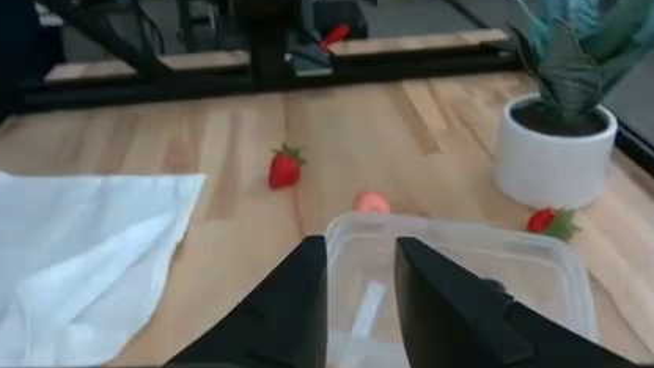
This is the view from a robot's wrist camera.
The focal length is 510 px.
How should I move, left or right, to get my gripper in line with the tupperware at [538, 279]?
right
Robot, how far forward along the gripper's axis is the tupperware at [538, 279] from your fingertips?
210 millimeters
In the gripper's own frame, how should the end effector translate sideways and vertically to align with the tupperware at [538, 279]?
right: 137 millimeters; down: 138 millimeters
